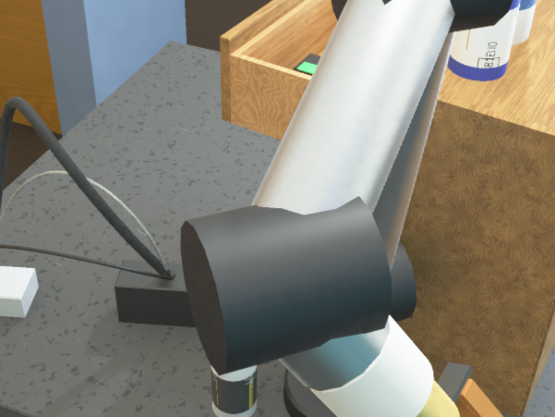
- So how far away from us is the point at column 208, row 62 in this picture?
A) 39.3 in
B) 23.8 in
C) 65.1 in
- C
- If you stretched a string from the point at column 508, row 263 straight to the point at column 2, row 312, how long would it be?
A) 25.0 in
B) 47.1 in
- A
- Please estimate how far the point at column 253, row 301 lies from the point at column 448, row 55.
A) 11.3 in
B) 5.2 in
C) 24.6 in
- A
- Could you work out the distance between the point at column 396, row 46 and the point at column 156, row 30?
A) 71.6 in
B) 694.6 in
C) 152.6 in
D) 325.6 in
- A
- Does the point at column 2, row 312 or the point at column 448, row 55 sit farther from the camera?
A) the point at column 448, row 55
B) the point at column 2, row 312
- B
